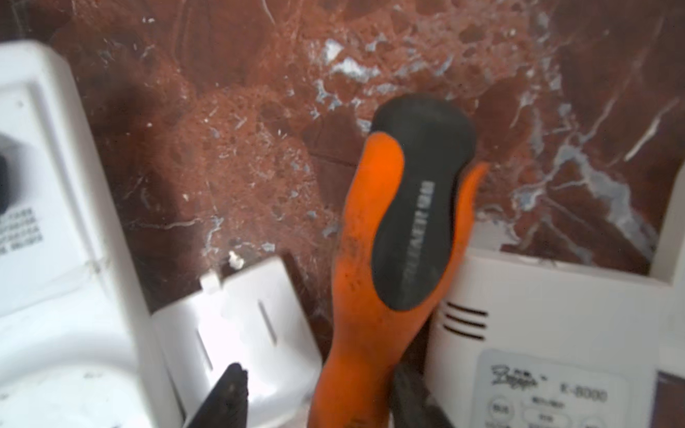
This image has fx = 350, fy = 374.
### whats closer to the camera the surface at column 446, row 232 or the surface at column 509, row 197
It's the surface at column 446, row 232.

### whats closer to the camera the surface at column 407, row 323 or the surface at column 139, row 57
It's the surface at column 407, row 323.

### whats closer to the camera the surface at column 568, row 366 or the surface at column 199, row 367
It's the surface at column 568, row 366.

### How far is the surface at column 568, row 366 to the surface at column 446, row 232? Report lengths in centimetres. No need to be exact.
~5 centimetres

